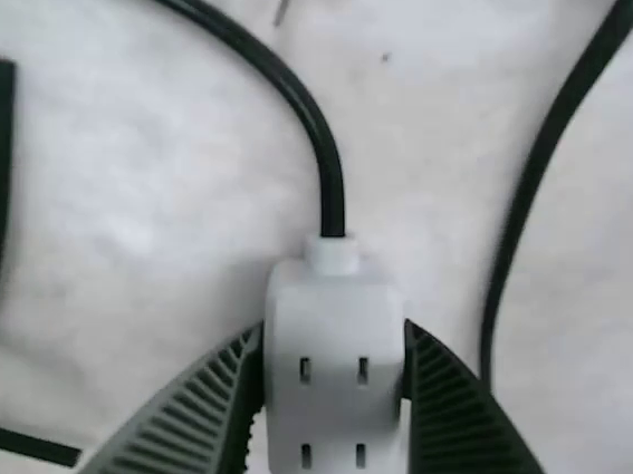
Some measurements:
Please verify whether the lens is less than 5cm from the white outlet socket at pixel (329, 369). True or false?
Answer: False.
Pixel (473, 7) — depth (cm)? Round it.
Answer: 9cm.
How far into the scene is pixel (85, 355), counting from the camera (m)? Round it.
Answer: 0.13m.
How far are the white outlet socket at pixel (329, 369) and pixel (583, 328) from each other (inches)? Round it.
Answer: 3in.
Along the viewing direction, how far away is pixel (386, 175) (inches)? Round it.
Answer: 4in.
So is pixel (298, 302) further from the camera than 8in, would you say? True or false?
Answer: False.
